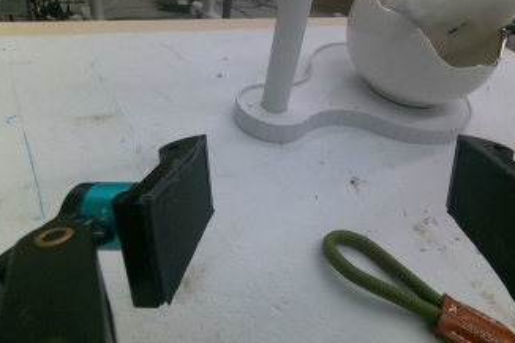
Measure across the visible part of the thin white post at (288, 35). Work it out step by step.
True span ≈ 1.7 cm
Edge pixels: (276, 33), (302, 39)
Span in the image = √((302 - 276)² + (39 - 33)²) = 27 px
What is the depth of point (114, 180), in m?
0.189
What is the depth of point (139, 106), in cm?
24.2
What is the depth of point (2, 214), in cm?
15.9
